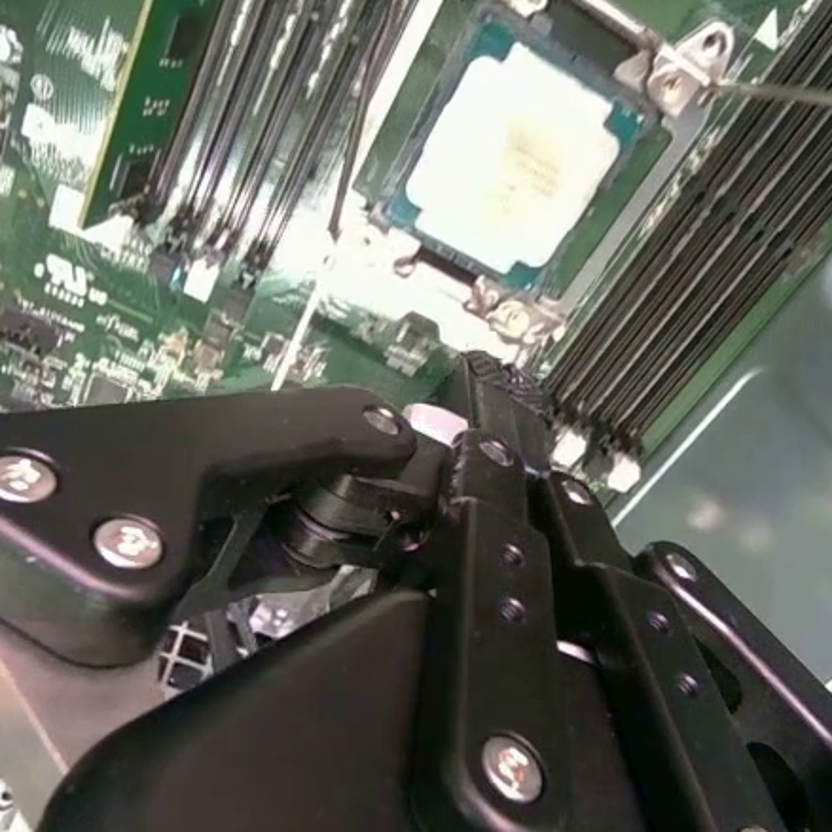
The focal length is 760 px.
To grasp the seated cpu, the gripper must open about 54 mm.
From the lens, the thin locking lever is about 182 mm away.
